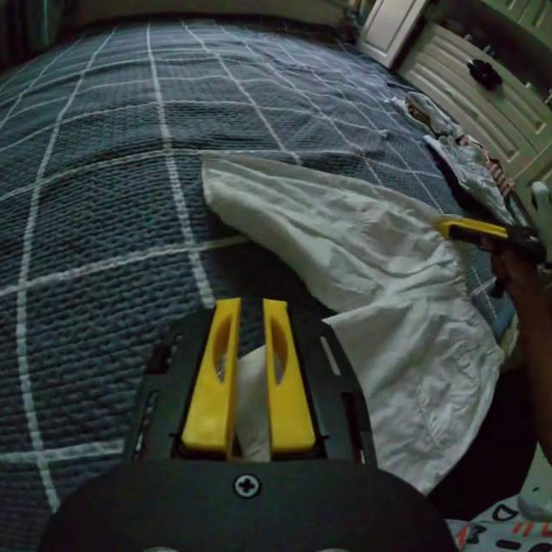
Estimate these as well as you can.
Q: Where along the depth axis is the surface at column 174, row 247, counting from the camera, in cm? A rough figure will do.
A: 25 centimeters.
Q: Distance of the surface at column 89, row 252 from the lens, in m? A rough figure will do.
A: 0.21 meters.
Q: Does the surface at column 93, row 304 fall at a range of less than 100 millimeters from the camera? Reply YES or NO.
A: NO.
